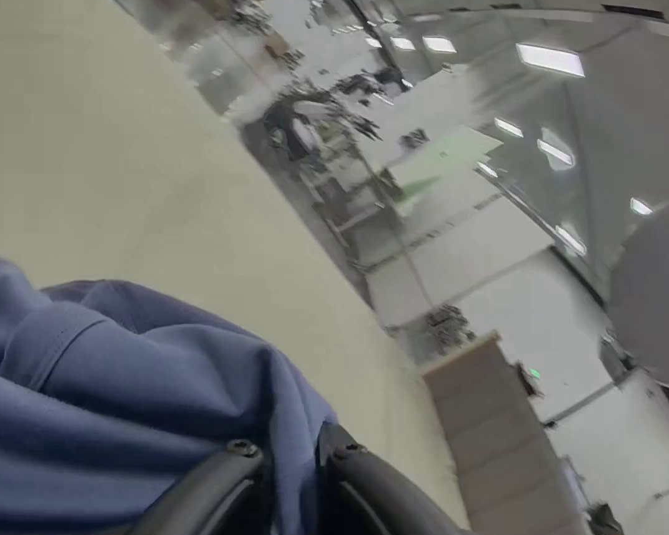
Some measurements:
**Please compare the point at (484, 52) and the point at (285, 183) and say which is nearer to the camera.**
point at (285, 183)

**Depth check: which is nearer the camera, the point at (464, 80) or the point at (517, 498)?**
point at (517, 498)

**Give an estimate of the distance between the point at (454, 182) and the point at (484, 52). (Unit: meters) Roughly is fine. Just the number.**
3.7

